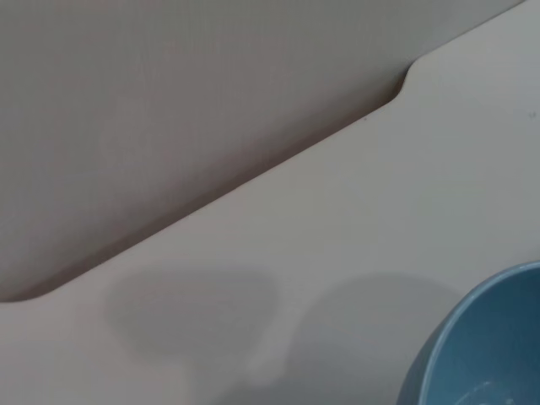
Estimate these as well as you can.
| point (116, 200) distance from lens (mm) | 344 |
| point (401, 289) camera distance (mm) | 342 |
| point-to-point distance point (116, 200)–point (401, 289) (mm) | 198 |
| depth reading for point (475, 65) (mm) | 462 |
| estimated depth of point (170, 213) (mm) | 392 |
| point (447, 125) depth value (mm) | 423 |
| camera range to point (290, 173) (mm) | 391 |
